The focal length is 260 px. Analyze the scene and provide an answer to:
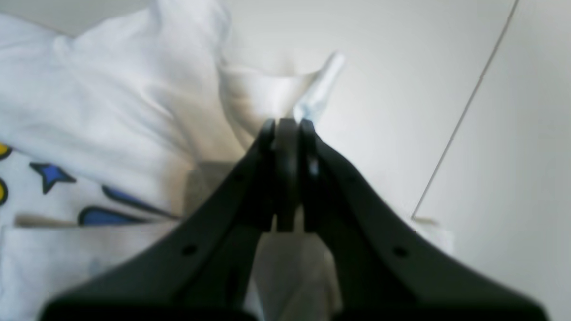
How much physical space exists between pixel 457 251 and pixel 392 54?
0.149 meters

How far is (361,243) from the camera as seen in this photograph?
0.065m

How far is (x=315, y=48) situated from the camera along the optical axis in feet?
0.565

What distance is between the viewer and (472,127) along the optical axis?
0.179 m

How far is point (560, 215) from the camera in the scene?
0.613 ft

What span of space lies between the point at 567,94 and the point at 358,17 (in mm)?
164

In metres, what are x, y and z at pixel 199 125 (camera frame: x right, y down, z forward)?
(-0.047, -0.019, 0.144)

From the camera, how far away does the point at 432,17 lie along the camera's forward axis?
6.85 inches

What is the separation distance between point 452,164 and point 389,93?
68 mm

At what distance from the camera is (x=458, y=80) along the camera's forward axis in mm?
177

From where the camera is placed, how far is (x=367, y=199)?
7.4 centimetres

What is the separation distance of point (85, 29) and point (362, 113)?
18.5 centimetres

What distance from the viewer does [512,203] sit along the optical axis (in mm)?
185

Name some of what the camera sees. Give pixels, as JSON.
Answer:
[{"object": "thin cable", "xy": [463, 115]}]

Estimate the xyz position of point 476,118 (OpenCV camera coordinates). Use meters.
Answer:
(0.135, -0.030, 0.179)
